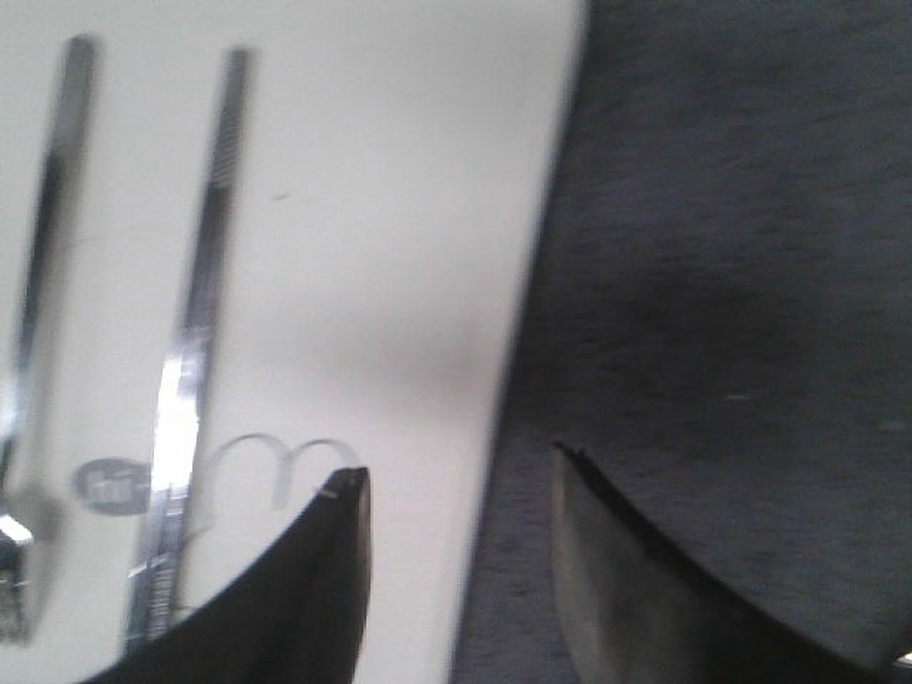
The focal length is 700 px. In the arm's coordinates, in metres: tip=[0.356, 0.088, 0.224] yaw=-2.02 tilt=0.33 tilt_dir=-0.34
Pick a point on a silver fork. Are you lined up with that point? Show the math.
Silver fork: at (61, 157)
Spot straight below the gripper: (478, 415)
Gap right in the picture ≈ -0.126 m
Gap up in the picture ≈ 0.082 m
Picture right, in the arm's axes = (cos(yaw), sin(yaw)) = (cos(-2.02), sin(-2.02)) = (-0.434, -0.901)
Picture up, in the arm's axes = (-sin(yaw), cos(yaw)) = (0.901, -0.434)
Move = gap right × picture right + gap up × picture up = -0.126 × (-0.434, -0.901) + 0.082 × (0.901, -0.434) = (0.129, 0.078) m
Goal = tip + move = (0.356, 0.088) + (0.129, 0.078) = (0.485, 0.166) m
Length of the move = √(0.129² + 0.078²) = 0.151 m
Lined up (within 0.02 m)? 0.151 ≥ 0.02, so no
